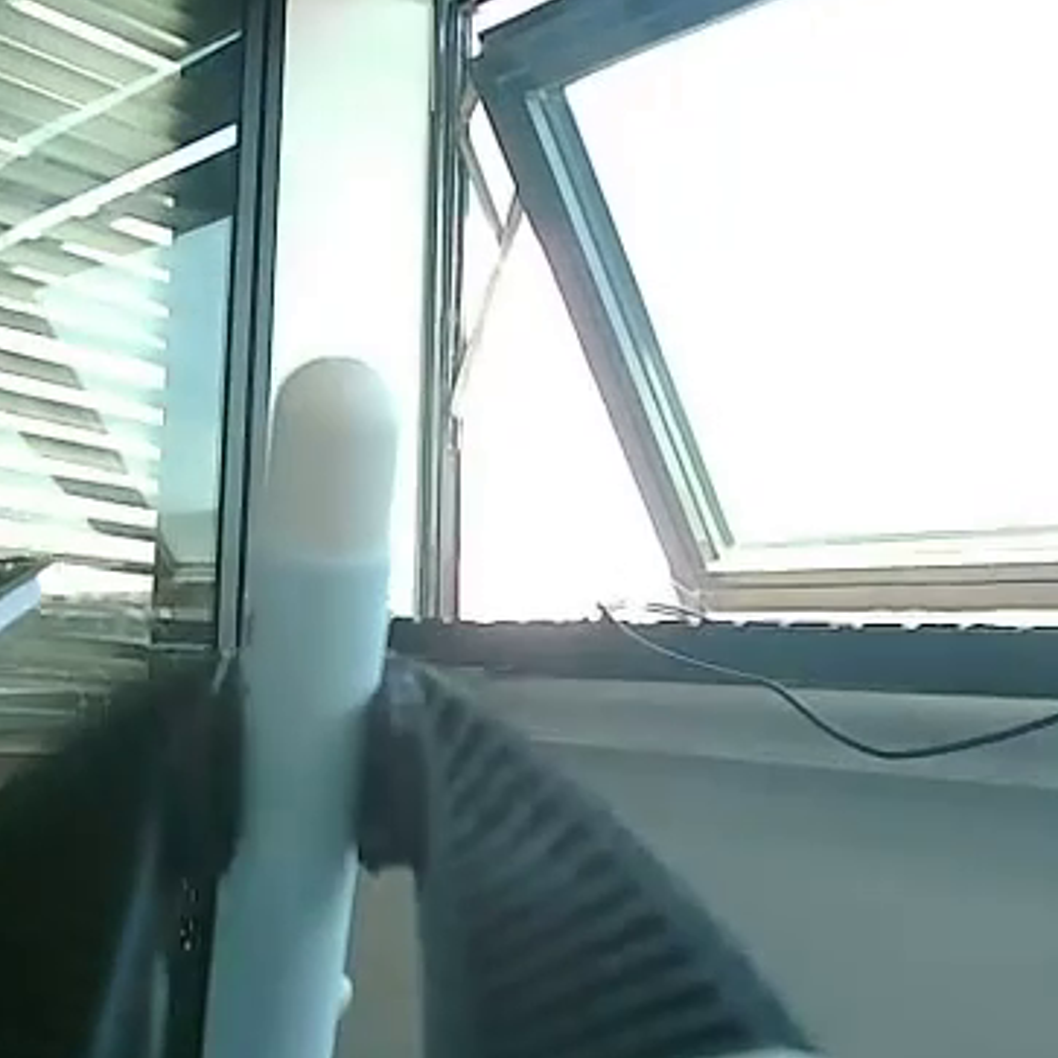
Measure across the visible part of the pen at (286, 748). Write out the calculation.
Actual size ≈ 1.1 cm
Opposite edges: (242, 744), (358, 755)
Apparent size = sqrt((358 - 242)^2 + (755 - 744)^2) = 117 px
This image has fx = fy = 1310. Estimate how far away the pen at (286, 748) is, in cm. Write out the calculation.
Distance from the camera = focal length * actual size / apparent size = 1310 * 1.1 / 117 = 12.3 cm
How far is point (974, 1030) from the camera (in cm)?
48.1
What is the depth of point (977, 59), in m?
0.84
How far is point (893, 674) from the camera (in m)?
0.50
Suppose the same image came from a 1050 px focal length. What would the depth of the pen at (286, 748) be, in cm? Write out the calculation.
Distance from the camera = focal length * actual size / apparent size = 1050 * 1.1 / 117 = 9.9 cm
